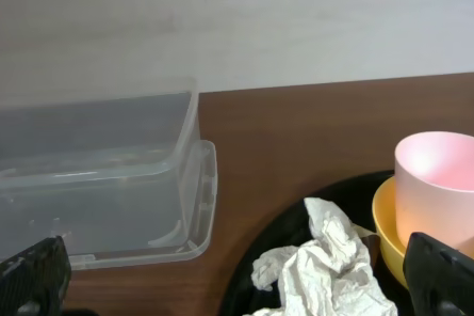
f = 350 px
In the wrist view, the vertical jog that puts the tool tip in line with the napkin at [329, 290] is twelve centimetres down.
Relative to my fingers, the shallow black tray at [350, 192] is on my right.
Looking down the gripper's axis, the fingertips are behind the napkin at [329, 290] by eight centimetres.
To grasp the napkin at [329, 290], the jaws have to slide right.
